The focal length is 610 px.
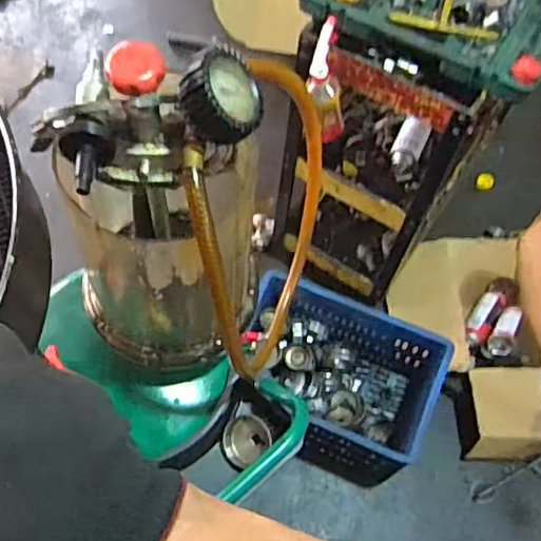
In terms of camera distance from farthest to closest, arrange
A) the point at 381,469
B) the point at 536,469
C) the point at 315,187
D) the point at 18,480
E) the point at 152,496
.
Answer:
the point at 536,469, the point at 381,469, the point at 315,187, the point at 152,496, the point at 18,480

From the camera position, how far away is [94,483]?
264mm

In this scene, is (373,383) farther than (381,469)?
Yes

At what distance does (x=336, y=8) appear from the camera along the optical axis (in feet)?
4.11

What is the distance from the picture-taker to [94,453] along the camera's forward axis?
10.51 inches

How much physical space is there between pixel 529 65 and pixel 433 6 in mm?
214

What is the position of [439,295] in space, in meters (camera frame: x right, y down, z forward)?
(0.484, 0.088, 1.840)

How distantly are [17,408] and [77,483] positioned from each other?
0.145 feet

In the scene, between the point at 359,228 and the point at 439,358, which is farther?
the point at 359,228

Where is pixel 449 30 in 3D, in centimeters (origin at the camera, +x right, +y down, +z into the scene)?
(31.3, -41.3, 122.0)

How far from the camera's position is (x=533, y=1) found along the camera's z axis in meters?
1.30

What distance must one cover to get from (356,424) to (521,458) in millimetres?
480

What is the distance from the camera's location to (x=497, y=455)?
1631 millimetres

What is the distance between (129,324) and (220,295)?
0.25 m

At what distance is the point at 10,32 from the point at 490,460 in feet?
7.36

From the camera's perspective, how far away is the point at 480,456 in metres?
1.63

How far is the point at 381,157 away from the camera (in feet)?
5.24

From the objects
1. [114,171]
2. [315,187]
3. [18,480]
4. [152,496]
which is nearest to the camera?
[18,480]

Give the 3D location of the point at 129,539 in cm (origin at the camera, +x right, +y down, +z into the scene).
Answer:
(-6.6, 12.6, 26.4)

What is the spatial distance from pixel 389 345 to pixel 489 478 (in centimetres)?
45.7

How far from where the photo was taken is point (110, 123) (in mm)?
566

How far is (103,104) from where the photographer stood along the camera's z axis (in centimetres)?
54.8
